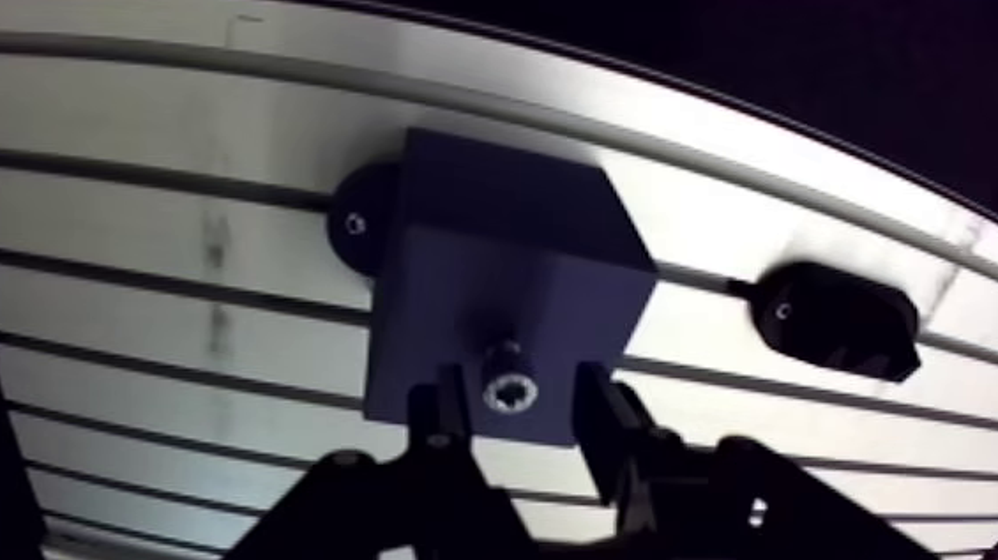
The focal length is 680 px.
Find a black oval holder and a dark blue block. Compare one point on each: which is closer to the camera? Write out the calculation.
Black oval holder: pixel (836, 317), depth ≈ 25.0 cm
Dark blue block: pixel (513, 249), depth ≈ 18.1 cm
Comparison: 18.1 < 25.0
Closer: dark blue block
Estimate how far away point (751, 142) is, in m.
0.23
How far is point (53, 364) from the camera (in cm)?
30.6
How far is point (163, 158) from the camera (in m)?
0.24
